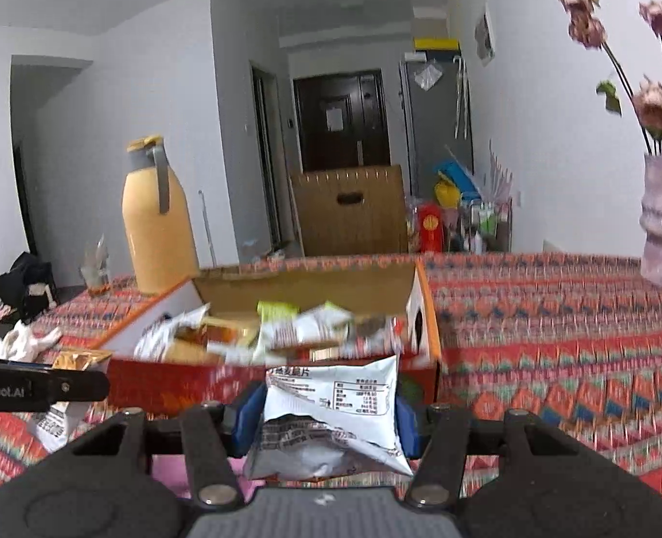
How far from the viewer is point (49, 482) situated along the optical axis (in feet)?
0.139

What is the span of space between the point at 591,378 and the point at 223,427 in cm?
35.0

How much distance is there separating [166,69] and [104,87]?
74.5 cm

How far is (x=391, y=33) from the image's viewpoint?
382.4 cm

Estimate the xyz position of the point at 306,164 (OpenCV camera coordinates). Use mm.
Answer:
(-338, -1448, 4821)

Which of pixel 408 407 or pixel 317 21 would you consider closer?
pixel 408 407

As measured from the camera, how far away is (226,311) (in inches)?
19.82

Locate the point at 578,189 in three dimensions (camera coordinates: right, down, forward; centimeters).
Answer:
(87.5, -30.6, 104.3)

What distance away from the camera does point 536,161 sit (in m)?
1.413

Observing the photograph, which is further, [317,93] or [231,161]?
[317,93]

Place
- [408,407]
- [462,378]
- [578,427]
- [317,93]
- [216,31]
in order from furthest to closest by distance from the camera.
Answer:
[317,93]
[216,31]
[462,378]
[578,427]
[408,407]

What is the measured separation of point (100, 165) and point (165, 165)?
308.7 centimetres

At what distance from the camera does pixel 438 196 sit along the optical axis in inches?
103.86

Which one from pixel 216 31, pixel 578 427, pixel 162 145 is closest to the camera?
pixel 578 427

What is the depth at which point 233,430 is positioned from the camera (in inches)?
3.50

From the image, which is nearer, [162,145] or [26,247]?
[162,145]

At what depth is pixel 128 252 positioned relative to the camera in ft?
10.190

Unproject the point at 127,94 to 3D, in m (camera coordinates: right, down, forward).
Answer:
(-1.811, -1.624, 2.606)

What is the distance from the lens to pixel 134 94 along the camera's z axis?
260.0 centimetres

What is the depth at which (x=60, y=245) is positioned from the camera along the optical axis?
10.575 ft

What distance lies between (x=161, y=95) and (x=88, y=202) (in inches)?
52.49

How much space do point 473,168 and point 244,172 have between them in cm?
198.4

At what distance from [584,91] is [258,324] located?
1.211 meters
